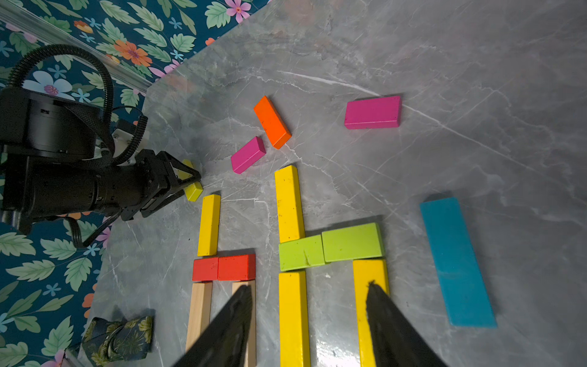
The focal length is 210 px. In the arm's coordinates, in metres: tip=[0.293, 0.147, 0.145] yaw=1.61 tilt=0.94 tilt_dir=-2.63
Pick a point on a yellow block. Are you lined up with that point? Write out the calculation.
Yellow block: pixel (294, 337)
Where the gripper would land if lowered vertically: (371, 277)
Gap right in the picture ≈ -0.087 m
Gap up in the picture ≈ -0.060 m
Picture right, in the arm's axes = (cos(yaw), sin(yaw)) = (cos(1.61), sin(1.61)) = (-0.039, 0.999)
Picture up, in the arm's axes = (-sin(yaw), cos(yaw)) = (-0.999, -0.039)
Move = gap right × picture right + gap up × picture up = -0.087 × (-0.039, 0.999) + (-0.060) × (-0.999, -0.039) = (0.063, -0.085) m
Goal = tip + move = (0.293, 0.147) + (0.063, -0.085) = (0.356, 0.062) m
Distance to move = √(0.063² + (-0.085)²) = 0.106 m
Lined up (within 0.02 m)? 0.106 ≥ 0.02, so no
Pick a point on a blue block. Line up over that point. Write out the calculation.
Blue block: pixel (469, 311)
Where the gripper would land if lowered vertically: (371, 277)
Gap right in the picture ≈ 0.069 m
Gap up in the picture ≈ -0.019 m
Picture right, in the arm's axes = (cos(yaw), sin(yaw)) = (cos(1.61), sin(1.61)) = (-0.039, 0.999)
Picture up, in the arm's axes = (-sin(yaw), cos(yaw)) = (-0.999, -0.039)
Move = gap right × picture right + gap up × picture up = 0.069 × (-0.039, 0.999) + (-0.019) × (-0.999, -0.039) = (0.016, 0.070) m
Goal = tip + move = (0.293, 0.147) + (0.016, 0.070) = (0.309, 0.217) m
Distance to move = √(0.016² + 0.070²) = 0.072 m
Already lined up (within 0.02 m)? 0.072 ≥ 0.02, so no
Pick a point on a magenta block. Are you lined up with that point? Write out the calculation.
Magenta block: pixel (370, 113)
Where the gripper would land if lowered vertically: (371, 277)
Gap right in the picture ≈ 0.016 m
Gap up in the picture ≈ 0.158 m
Picture right, in the arm's axes = (cos(yaw), sin(yaw)) = (cos(1.61), sin(1.61)) = (-0.039, 0.999)
Picture up, in the arm's axes = (-sin(yaw), cos(yaw)) = (-0.999, -0.039)
Move = gap right × picture right + gap up × picture up = 0.016 × (-0.039, 0.999) + 0.158 × (-0.999, -0.039) = (-0.158, 0.010) m
Goal = tip + move = (0.293, 0.147) + (-0.158, 0.010) = (0.135, 0.157) m
Distance to move = √((-0.158)² + 0.010²) = 0.158 m
Lined up (within 0.02 m)? 0.158 ≥ 0.02, so no
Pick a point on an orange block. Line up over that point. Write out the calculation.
Orange block: pixel (276, 129)
Where the gripper would land if lowered vertically: (371, 277)
Gap right in the picture ≈ -0.117 m
Gap up in the picture ≈ 0.183 m
Picture right, in the arm's axes = (cos(yaw), sin(yaw)) = (cos(1.61), sin(1.61)) = (-0.039, 0.999)
Picture up, in the arm's axes = (-sin(yaw), cos(yaw)) = (-0.999, -0.039)
Move = gap right × picture right + gap up × picture up = -0.117 × (-0.039, 0.999) + 0.183 × (-0.999, -0.039) = (-0.178, -0.124) m
Goal = tip + move = (0.293, 0.147) + (-0.178, -0.124) = (0.115, 0.023) m
Distance to move = √((-0.178)² + (-0.124)²) = 0.217 m
Already lined up (within 0.02 m)? 0.217 ≥ 0.02, so no
